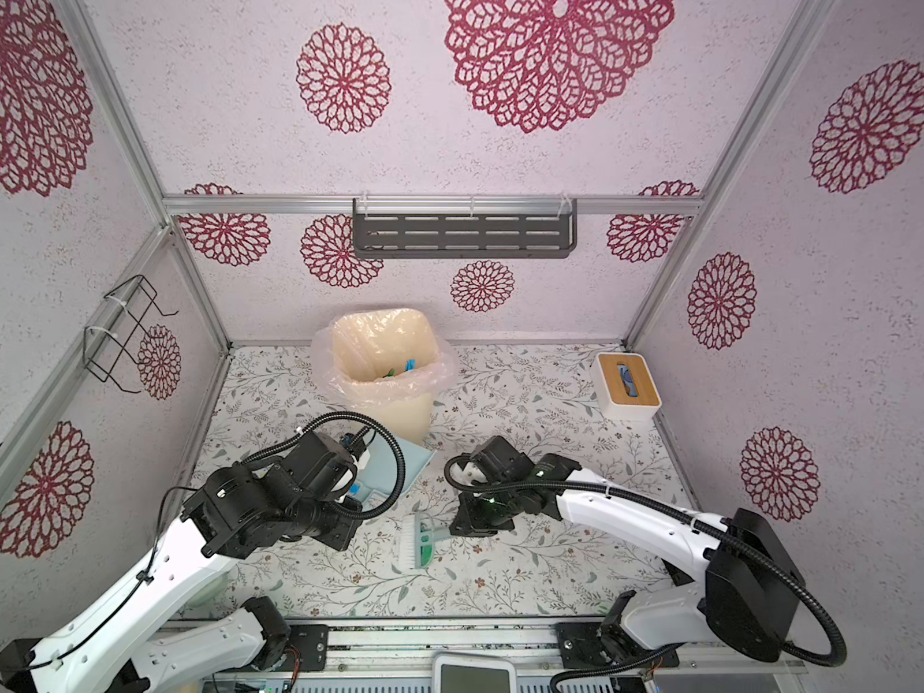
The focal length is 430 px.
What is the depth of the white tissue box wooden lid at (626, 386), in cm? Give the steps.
Actual size ≈ 15.2 cm
Endpoints: (596, 386), (657, 386)
Size in the image = 657 − 596 = 61 px
Distance from the camera = focal length × actual size / size in the image = 430 × 15.2 / 61 = 107.1 cm
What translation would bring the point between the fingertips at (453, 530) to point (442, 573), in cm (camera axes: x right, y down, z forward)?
-1.8, 9.8, 4.2
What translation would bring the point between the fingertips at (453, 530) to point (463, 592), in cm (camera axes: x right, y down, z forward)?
2.1, 12.6, 2.3
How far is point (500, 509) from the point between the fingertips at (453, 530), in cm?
14.9
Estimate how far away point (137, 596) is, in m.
0.40
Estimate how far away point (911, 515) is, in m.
0.59
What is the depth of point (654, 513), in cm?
49.5
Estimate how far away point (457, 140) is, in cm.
85.6
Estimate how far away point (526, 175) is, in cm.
91.2
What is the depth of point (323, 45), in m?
0.74
